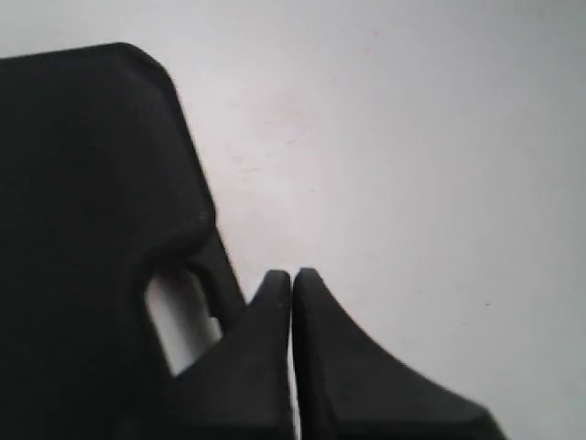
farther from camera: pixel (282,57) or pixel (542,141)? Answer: pixel (542,141)
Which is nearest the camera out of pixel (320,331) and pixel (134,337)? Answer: pixel (320,331)
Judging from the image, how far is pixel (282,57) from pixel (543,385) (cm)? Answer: 26.3 centimetres
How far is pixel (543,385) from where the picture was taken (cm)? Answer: 29.3 centimetres
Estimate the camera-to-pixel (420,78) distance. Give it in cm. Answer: 28.9 centimetres
